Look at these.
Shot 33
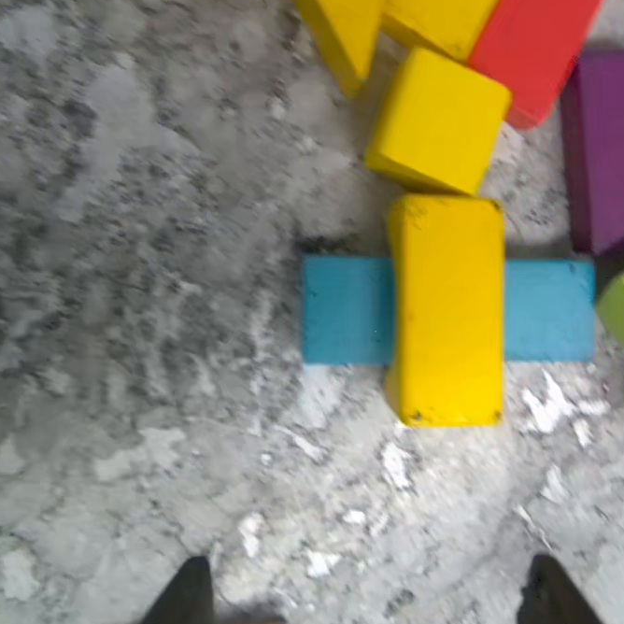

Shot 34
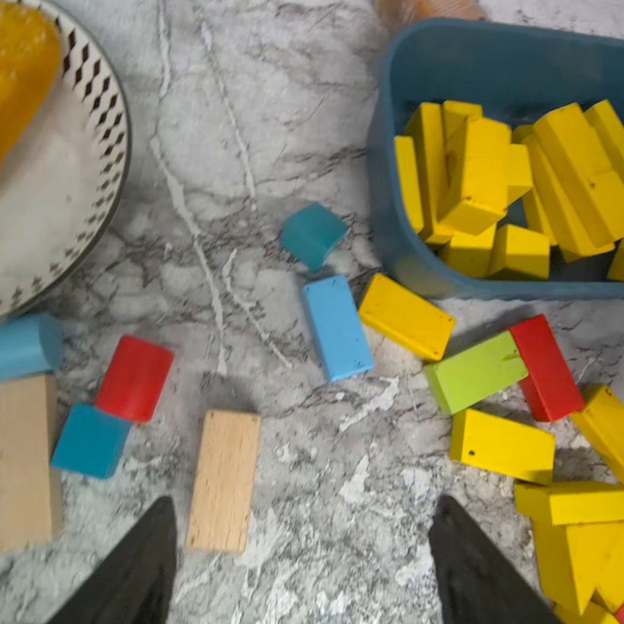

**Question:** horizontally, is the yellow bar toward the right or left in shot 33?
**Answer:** right

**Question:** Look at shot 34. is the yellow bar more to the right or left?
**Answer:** right

